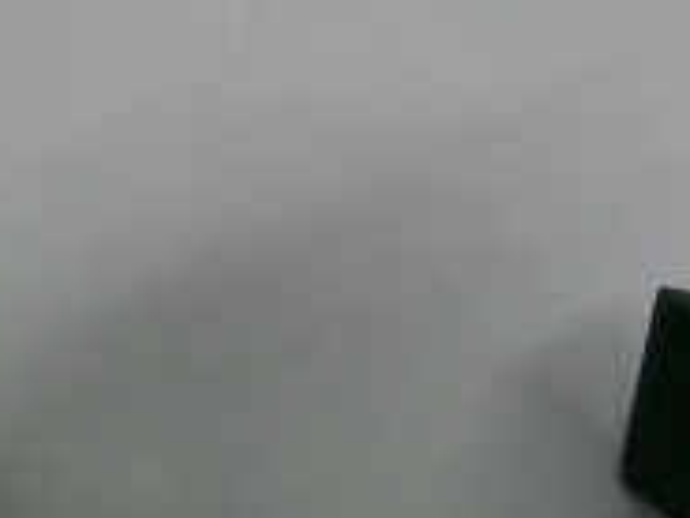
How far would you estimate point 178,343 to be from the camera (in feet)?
0.344

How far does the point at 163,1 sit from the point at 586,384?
0.085 m

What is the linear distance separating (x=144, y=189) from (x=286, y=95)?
27mm

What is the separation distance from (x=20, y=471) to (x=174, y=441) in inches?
0.76

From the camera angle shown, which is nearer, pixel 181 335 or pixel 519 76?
pixel 181 335

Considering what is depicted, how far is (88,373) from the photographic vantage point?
101mm

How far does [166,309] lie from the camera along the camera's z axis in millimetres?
107

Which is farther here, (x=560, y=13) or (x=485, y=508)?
(x=560, y=13)

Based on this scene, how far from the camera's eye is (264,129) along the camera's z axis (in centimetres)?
12.2

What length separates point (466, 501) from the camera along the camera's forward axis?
102 mm

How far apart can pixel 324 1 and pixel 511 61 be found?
0.101ft

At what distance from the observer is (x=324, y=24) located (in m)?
0.132

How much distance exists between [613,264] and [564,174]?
0.015 m

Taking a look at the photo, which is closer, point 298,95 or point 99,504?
point 99,504

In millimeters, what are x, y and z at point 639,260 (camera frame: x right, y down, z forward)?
(39, 0, 121)

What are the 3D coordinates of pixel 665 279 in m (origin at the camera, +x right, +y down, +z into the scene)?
(0.042, 0.003, 0.121)

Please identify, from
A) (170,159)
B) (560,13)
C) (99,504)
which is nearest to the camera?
(99,504)

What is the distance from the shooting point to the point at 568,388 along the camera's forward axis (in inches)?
4.38

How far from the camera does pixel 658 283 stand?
0.120 meters

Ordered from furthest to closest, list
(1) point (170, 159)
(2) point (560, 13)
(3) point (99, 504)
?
1. (2) point (560, 13)
2. (1) point (170, 159)
3. (3) point (99, 504)

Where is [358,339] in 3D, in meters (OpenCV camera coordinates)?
(0.001, 0.011, 0.109)

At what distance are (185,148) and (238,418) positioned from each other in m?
0.041

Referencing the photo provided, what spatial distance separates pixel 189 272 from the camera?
11.0 cm
